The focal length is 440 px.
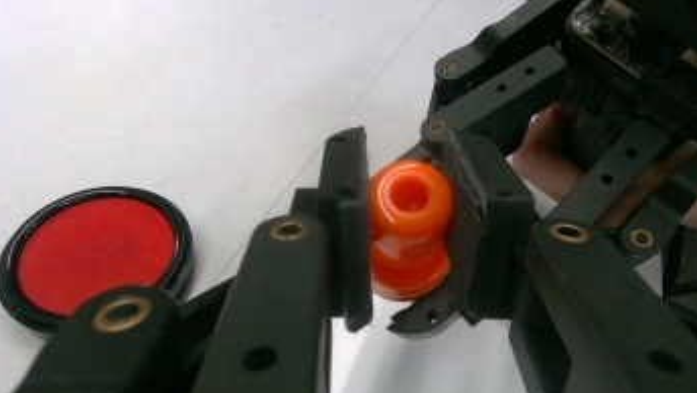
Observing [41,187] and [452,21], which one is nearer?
[41,187]

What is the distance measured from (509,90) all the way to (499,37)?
0.057 ft

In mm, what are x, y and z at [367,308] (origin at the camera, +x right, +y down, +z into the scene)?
(4, 22, 86)

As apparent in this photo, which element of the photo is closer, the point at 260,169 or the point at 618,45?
the point at 618,45

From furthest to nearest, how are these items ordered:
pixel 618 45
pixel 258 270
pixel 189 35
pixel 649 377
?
pixel 189 35, pixel 618 45, pixel 258 270, pixel 649 377

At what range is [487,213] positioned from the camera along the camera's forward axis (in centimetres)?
7.8

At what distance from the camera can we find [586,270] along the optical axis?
6.2 centimetres

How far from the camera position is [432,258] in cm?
10.1

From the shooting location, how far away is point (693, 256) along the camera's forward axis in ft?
3.754

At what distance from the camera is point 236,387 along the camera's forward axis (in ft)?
0.155

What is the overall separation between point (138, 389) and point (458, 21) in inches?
15.16

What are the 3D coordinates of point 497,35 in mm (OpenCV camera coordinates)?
(46, -50, 134)

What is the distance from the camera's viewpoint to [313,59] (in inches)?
12.07

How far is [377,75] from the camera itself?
305 mm

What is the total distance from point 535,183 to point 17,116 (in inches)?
10.12

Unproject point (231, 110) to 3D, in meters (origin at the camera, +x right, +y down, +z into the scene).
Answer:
(-0.067, -0.050, 0.262)

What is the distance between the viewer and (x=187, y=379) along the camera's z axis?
0.206ft

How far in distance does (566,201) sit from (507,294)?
0.045 m

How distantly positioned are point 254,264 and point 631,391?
0.051 m

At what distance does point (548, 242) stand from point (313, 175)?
177 millimetres

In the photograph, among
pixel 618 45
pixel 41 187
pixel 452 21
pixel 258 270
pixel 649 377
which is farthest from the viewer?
pixel 452 21

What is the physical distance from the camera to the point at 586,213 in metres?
0.111

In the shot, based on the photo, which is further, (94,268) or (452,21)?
(452,21)
